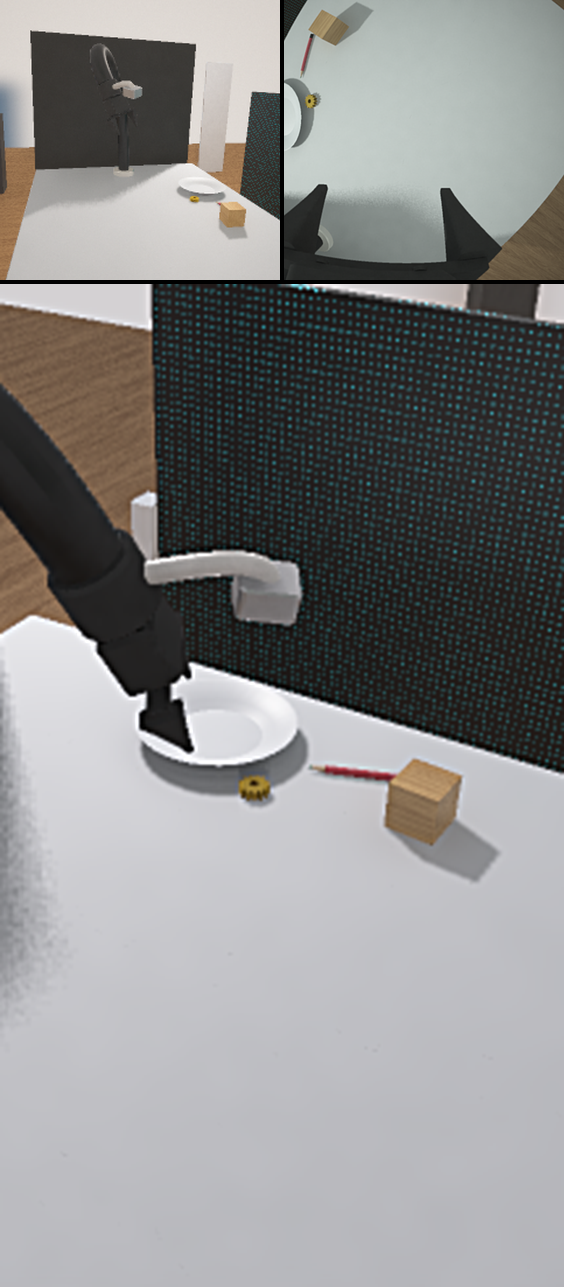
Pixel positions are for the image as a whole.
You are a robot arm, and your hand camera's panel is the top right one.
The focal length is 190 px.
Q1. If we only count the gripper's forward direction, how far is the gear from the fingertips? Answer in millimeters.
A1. 308 millimetres

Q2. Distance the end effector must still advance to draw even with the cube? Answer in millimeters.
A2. 317 millimetres

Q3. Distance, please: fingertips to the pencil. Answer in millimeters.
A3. 428 millimetres

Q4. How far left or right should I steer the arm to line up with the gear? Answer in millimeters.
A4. 197 millimetres left

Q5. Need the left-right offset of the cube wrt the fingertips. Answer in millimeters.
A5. 137 millimetres left

